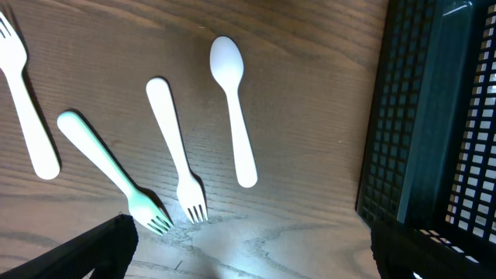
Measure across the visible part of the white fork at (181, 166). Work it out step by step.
Real span ≈ 16.1 cm
Opposite edges: (155, 77), (198, 221)
Span in the image = sqrt((198 - 155)^2 + (221 - 77)^2) = 150 px
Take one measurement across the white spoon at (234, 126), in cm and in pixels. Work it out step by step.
Real span ≈ 15.9 cm
Opposite edges: (223, 36), (242, 185)
Span in the image = sqrt((242 - 223)^2 + (185 - 36)^2) = 150 px
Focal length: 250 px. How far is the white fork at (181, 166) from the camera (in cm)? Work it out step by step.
Distance from the camera = focal length * real span / span in the image = 250 * 16.1 / 150 = 26.8 cm
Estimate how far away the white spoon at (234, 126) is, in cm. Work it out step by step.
Distance from the camera = focal length * real span / span in the image = 250 * 15.9 / 150 = 26.5 cm
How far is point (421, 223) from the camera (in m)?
0.304
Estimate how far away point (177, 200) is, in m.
0.275
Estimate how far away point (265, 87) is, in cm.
27.1
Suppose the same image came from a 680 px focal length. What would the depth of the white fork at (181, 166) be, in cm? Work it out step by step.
Distance from the camera = focal length * real span / span in the image = 680 * 16.1 / 150 = 73.0 cm
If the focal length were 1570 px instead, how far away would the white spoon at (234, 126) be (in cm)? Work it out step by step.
Distance from the camera = focal length * real span / span in the image = 1570 * 15.9 / 150 = 166.4 cm
